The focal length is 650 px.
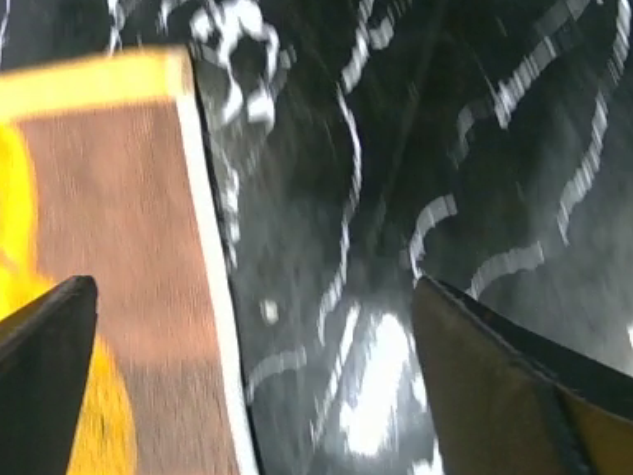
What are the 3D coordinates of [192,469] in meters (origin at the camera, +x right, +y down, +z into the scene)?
(-0.050, 0.092, 0.258)

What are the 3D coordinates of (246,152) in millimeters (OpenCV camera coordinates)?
(-25, -30, 224)

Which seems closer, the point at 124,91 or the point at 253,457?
the point at 124,91

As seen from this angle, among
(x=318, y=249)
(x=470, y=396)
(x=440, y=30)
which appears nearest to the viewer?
(x=470, y=396)

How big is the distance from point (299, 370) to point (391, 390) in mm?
34

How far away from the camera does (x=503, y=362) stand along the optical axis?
3.85 inches

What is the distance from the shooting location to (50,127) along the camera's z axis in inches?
9.03

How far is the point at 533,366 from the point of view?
0.312 feet

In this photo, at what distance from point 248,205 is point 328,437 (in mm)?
93

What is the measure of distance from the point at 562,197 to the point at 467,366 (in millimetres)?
118

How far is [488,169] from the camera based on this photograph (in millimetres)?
214

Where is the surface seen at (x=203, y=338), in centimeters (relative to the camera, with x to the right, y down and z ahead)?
(-4.3, 3.8, 24.2)

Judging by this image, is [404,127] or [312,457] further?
[312,457]

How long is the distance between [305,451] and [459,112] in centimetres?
13.7

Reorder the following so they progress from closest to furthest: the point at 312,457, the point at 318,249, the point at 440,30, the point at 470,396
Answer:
the point at 470,396 < the point at 440,30 < the point at 318,249 < the point at 312,457

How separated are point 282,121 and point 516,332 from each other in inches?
5.10

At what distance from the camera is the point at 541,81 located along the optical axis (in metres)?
0.206

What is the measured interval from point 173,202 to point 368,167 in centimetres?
7.0

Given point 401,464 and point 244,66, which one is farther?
point 401,464

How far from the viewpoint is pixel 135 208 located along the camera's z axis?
0.761ft

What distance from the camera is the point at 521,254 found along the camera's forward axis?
0.722ft

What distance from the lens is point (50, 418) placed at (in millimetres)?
114

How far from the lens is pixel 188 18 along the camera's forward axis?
0.214 m
